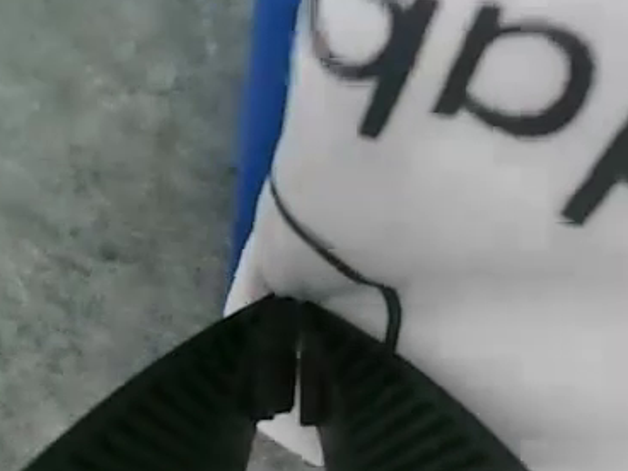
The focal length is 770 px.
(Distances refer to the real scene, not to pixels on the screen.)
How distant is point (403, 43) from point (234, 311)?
2.44 inches

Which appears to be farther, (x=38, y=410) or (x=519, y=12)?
(x=38, y=410)

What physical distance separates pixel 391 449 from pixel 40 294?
84 mm

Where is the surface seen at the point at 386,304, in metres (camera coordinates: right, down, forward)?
(0.011, 0.011, 0.119)

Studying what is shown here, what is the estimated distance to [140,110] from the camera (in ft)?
0.389

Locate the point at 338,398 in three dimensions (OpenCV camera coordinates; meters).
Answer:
(0.003, 0.023, 0.108)

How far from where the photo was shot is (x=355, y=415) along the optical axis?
104 mm

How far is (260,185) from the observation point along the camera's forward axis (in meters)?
0.122

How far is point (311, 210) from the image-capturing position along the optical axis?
4.64 inches

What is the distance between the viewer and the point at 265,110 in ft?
0.371

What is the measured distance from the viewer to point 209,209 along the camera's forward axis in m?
0.128

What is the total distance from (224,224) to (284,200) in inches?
0.61

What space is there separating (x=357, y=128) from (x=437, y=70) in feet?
0.047

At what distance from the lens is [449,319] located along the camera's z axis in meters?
0.116

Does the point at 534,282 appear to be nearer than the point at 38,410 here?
Yes

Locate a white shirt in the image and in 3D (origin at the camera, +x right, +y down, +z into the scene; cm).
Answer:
[586,350], at (4.1, 1.7, 11.5)

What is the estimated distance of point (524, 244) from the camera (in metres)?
0.109

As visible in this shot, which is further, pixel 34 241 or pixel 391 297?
pixel 34 241
